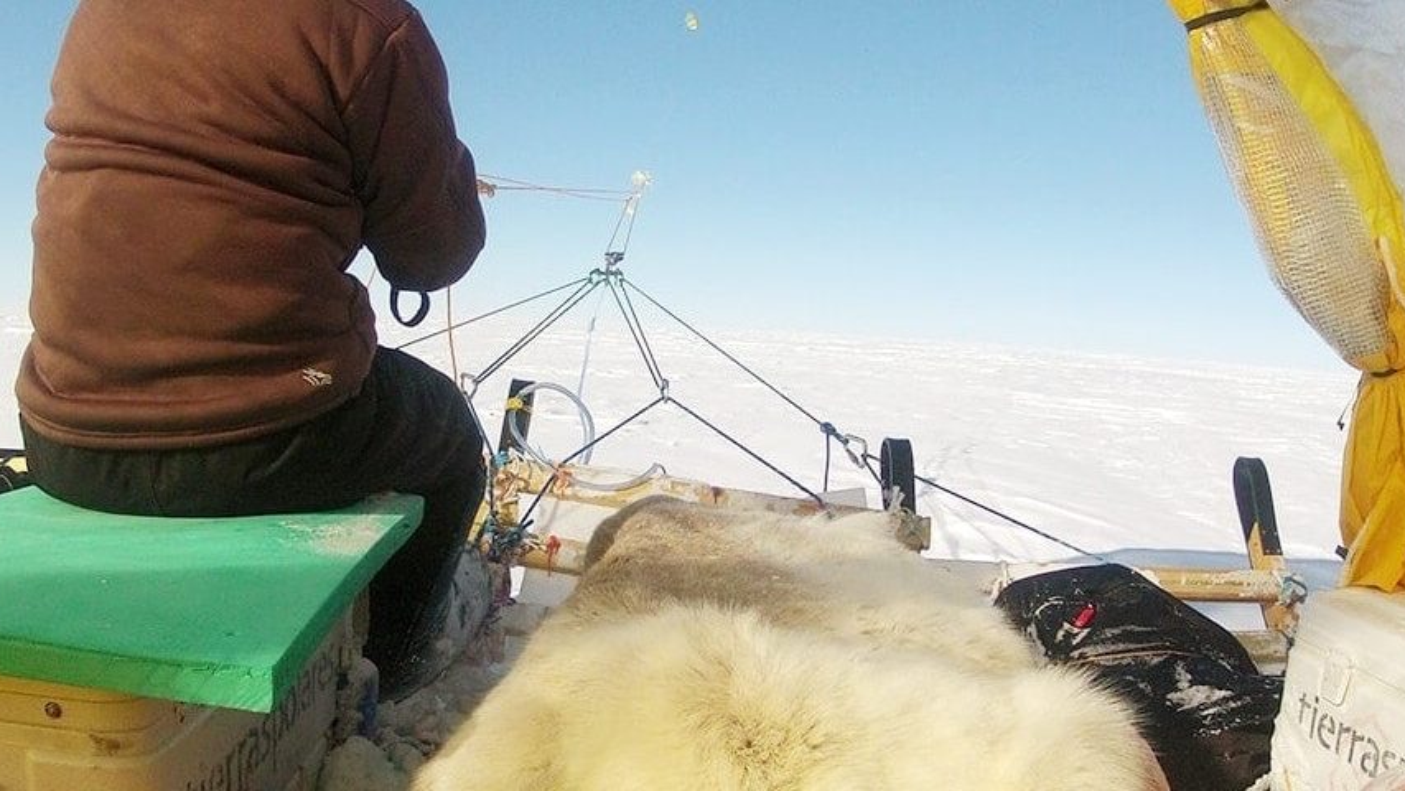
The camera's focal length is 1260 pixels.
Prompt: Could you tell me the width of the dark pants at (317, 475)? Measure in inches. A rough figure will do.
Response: 15 inches

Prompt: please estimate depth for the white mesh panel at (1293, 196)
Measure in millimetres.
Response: 1324 millimetres

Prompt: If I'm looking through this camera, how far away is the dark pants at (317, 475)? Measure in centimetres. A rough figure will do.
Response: 139 centimetres

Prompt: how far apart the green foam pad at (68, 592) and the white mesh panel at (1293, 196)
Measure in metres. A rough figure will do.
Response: 1.26 metres

